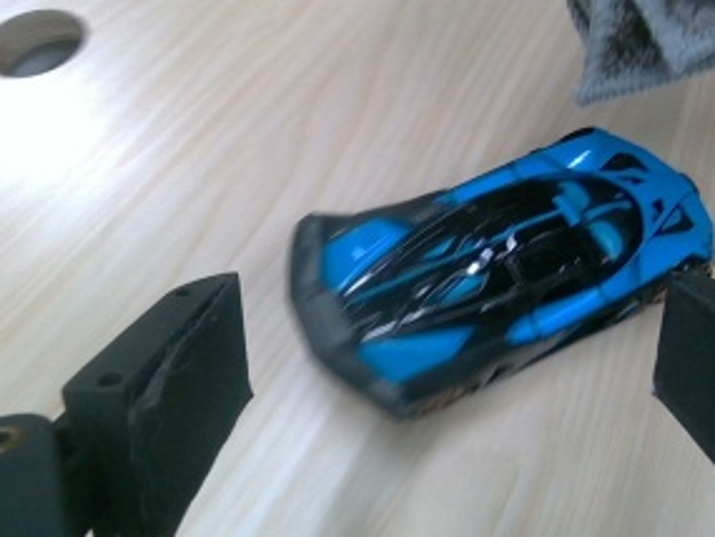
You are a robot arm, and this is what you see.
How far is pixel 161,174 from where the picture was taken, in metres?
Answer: approximately 0.230 metres
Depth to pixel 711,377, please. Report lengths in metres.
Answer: approximately 0.073 metres
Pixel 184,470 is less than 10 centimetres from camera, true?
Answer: yes
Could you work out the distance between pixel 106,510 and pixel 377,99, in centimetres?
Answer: approximately 21.0 centimetres
